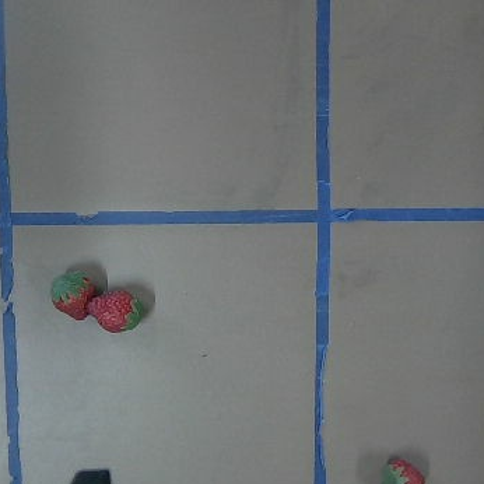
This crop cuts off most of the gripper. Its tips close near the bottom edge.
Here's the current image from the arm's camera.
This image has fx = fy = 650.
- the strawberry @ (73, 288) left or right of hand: Left
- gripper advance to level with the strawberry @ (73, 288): 31 cm
